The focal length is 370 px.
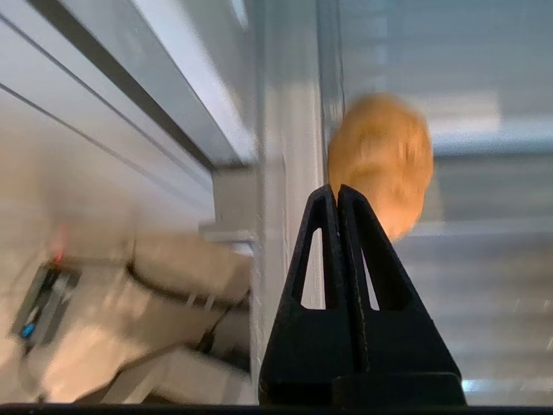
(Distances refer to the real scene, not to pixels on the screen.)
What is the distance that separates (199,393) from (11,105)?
2.188 ft

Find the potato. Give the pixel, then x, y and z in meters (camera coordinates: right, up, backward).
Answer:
(382, 162), at (0.060, 0.025, -0.206)

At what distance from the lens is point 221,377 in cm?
82.1

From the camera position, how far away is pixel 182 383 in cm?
81.8

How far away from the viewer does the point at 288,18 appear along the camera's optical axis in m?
0.24

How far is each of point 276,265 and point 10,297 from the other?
1325mm

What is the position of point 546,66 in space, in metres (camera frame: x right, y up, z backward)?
(0.218, 0.114, -0.283)

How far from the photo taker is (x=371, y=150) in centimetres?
20.7

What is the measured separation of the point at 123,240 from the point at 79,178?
637 millimetres

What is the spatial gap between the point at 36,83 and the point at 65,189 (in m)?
0.35

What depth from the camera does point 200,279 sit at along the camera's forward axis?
3.601 ft

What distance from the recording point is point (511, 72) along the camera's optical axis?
0.29m

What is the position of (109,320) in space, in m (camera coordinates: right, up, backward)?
(-0.498, -0.338, -1.152)

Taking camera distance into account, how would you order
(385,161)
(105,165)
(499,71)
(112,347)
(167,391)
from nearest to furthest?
(385,161), (499,71), (105,165), (167,391), (112,347)

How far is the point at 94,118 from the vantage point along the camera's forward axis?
353mm

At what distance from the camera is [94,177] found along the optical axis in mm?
546

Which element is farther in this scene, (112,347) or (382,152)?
(112,347)

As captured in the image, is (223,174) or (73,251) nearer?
(223,174)
